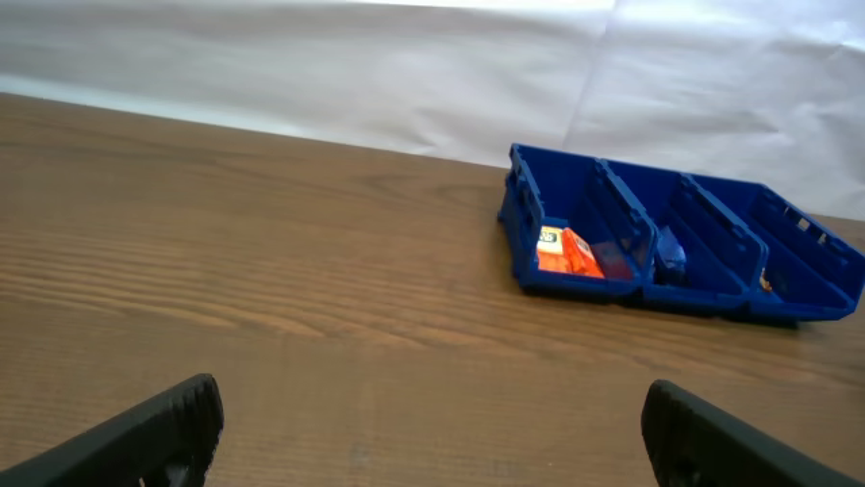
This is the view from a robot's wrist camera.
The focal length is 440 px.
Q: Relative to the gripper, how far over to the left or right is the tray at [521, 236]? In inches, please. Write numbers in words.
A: right: three inches
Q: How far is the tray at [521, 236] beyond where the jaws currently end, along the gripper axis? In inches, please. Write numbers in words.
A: twelve inches
